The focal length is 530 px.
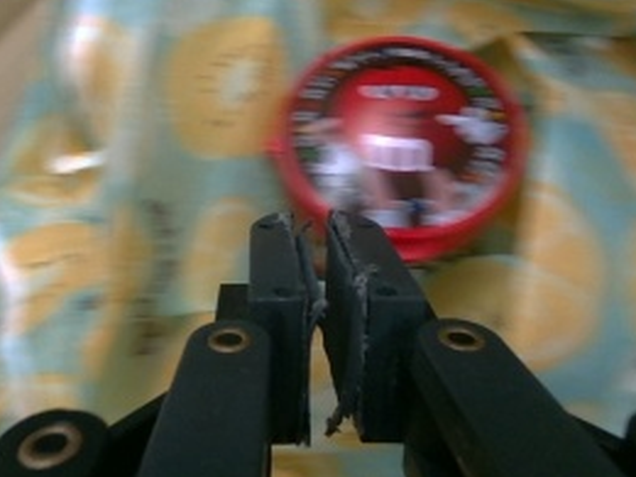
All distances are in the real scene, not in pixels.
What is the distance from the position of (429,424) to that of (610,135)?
117 millimetres

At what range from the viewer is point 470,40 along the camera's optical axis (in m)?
0.170

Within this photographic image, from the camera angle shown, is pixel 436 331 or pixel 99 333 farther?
pixel 99 333

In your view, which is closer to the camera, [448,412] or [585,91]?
[448,412]

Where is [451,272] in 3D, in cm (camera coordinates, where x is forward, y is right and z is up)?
(13.7, 3.3, -0.8)

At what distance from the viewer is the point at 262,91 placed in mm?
150

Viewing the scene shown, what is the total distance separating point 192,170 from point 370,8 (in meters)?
0.081

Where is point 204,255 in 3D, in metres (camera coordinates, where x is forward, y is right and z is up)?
(0.135, -0.029, -0.004)

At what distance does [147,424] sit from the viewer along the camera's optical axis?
2.62 inches

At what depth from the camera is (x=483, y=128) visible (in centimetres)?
14.1

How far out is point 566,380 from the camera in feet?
0.390

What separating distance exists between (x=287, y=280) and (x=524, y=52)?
12.0 cm

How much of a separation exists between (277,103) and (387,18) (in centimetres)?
5.2

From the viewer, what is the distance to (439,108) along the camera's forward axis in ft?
0.467

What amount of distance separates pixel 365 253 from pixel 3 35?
264mm

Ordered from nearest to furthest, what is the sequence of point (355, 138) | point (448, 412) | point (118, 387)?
point (448, 412), point (118, 387), point (355, 138)

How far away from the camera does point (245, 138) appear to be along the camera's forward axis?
0.148m

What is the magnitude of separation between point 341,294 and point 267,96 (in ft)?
0.267

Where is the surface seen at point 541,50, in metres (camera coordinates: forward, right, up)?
(0.163, 0.067, 0.057)

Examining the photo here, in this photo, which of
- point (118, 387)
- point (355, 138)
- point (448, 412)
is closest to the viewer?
point (448, 412)

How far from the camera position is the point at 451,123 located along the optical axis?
141 millimetres

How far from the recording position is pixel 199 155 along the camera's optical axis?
14.7 cm

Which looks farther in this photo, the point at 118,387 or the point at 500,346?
the point at 118,387
